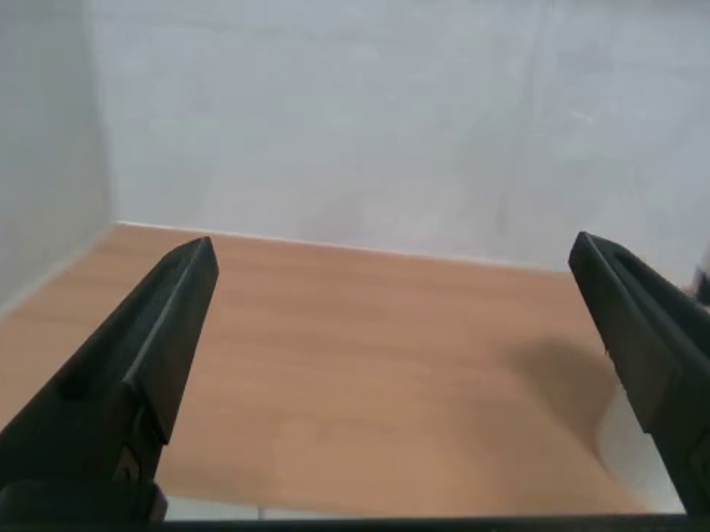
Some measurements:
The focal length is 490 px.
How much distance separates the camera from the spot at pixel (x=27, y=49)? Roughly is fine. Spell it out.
twenty-eight inches

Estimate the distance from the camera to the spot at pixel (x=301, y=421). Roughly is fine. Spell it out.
twenty-two inches

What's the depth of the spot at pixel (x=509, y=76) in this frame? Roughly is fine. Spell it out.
thirty-three inches

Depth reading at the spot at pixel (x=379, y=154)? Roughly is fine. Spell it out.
thirty-six inches

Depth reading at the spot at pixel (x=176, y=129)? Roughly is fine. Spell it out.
thirty-six inches

